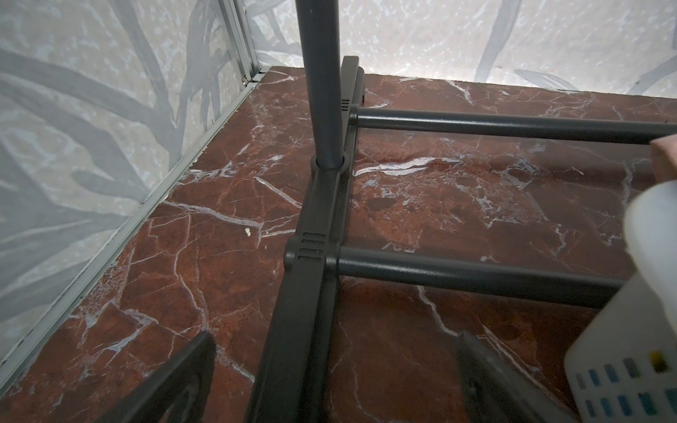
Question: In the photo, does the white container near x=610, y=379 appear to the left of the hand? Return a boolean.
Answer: False

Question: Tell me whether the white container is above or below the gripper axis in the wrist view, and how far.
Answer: Down 0.021 m

